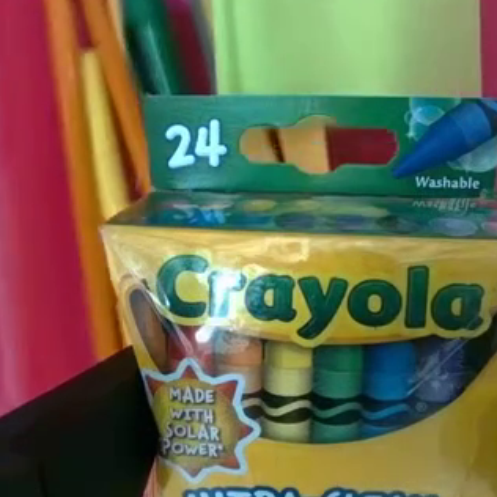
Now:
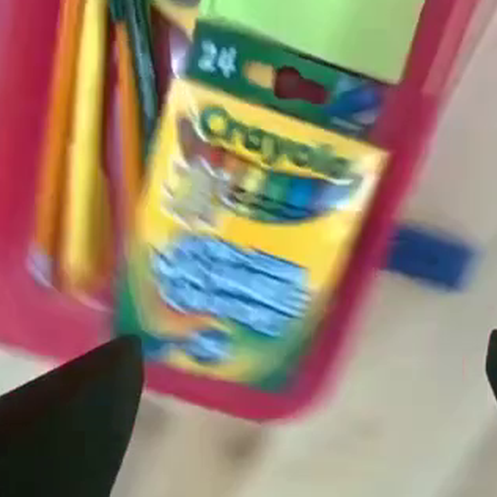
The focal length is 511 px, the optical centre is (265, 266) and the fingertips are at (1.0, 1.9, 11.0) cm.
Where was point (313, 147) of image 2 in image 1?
[392, 281]
